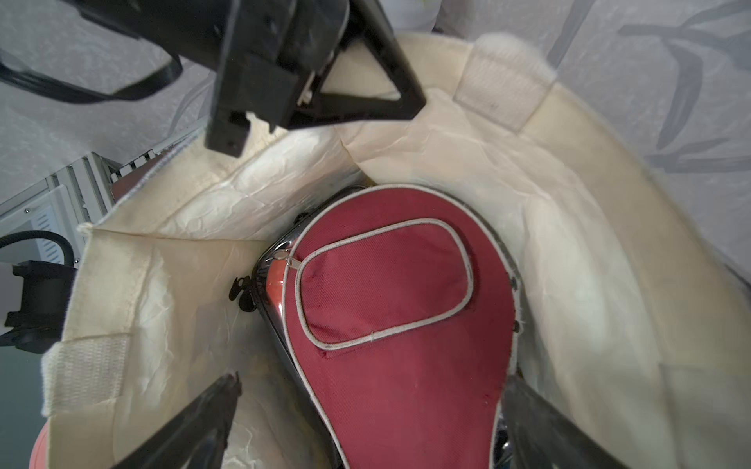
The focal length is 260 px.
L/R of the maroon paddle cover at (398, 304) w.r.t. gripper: Right.
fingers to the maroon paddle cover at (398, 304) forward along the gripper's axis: 109 millimetres.
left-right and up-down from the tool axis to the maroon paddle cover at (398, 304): 25 millimetres right, 56 millimetres down.
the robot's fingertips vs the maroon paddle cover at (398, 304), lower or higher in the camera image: Lower.
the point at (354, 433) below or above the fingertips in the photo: Below.
